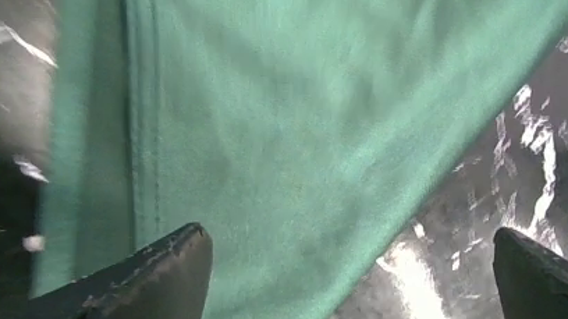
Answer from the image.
Ignoring sideways offset, the cloth seen at [302, 11] is ahead of the fingertips along the gripper's axis by 71mm.
Aligning the TCP with the cloth seen at [302, 11] requires a shift to the left.
